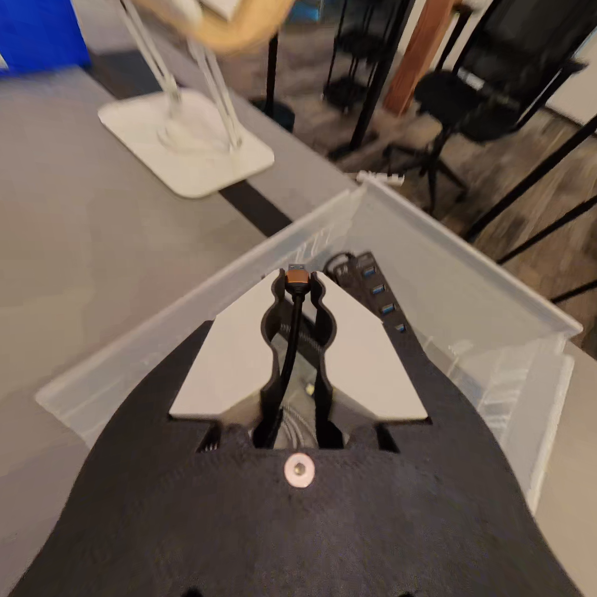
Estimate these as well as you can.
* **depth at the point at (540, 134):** 2.56 m.
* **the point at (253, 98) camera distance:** 1.80 m.
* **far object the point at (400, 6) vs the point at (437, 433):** The point at (400, 6).
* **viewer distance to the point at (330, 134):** 1.90 m.
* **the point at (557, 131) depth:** 2.66 m.
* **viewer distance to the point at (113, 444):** 0.06 m.
